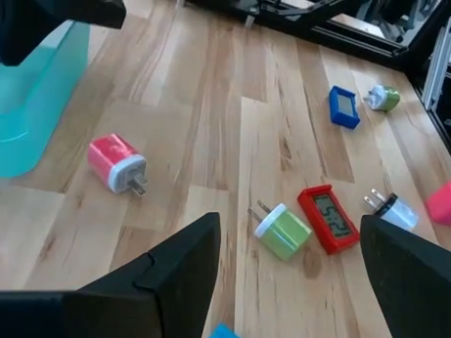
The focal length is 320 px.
Question: Are my fingertips within 7.2 cm of the green plug? (Y/N)
Answer: N

